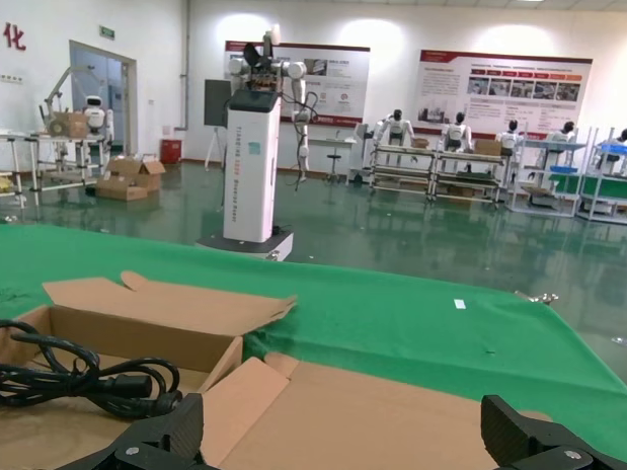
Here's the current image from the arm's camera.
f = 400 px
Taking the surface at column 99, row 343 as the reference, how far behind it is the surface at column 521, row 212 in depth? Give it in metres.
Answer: Seen from the camera, the surface at column 521, row 212 lies further off than the surface at column 99, row 343 by about 5.05 m.
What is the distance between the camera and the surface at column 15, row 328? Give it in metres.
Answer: Judging by eye, the surface at column 15, row 328 is 0.43 m from the camera.
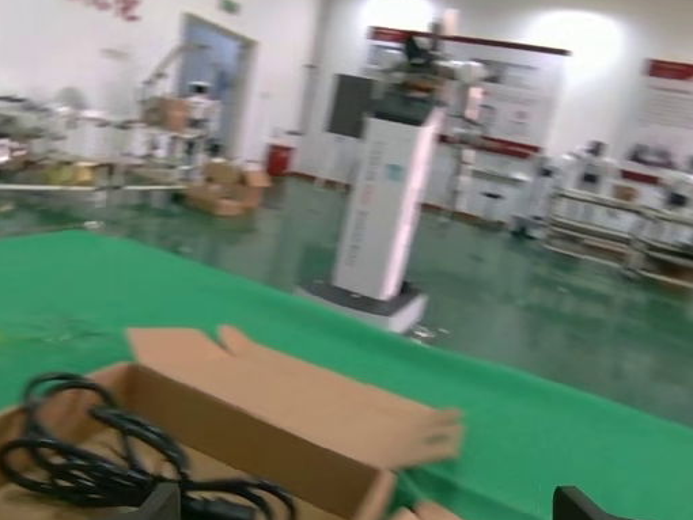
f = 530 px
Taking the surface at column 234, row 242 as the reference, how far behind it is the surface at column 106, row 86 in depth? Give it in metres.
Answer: Seen from the camera, the surface at column 106, row 86 lies further off than the surface at column 234, row 242 by about 0.92 m.
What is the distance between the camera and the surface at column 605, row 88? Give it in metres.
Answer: Judging by eye, the surface at column 605, row 88 is 6.02 m from the camera.
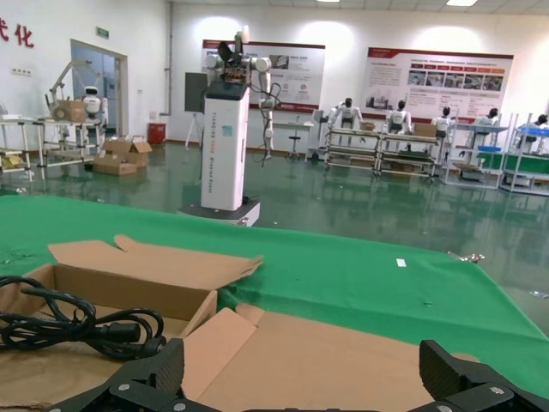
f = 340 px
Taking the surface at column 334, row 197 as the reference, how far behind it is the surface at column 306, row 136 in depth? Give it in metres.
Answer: Seen from the camera, the surface at column 306, row 136 lies further off than the surface at column 334, row 197 by about 2.19 m.
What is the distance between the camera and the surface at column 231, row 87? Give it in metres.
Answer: Judging by eye, the surface at column 231, row 87 is 2.46 m from the camera.
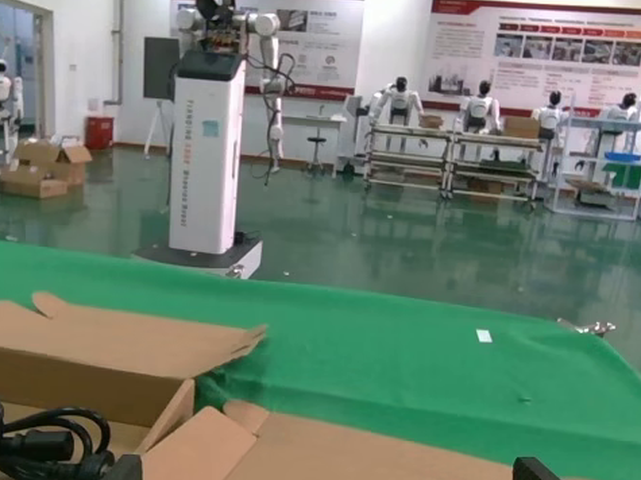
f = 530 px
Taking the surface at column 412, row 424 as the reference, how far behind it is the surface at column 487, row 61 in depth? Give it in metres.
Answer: Seen from the camera, the surface at column 487, row 61 lies further off than the surface at column 412, row 424 by about 5.78 m.
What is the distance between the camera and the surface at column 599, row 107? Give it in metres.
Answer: Judging by eye, the surface at column 599, row 107 is 6.23 m from the camera.
